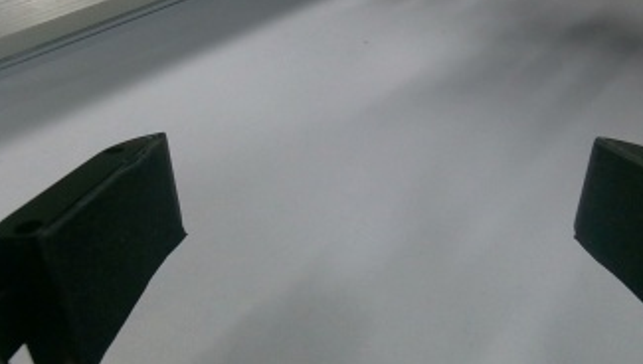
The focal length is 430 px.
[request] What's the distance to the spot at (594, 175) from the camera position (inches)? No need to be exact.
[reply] 3 in
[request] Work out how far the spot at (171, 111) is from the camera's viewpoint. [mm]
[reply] 184 mm
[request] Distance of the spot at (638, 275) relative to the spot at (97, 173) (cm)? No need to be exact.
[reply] 10 cm
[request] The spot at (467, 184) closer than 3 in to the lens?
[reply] no
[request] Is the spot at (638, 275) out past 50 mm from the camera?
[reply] yes
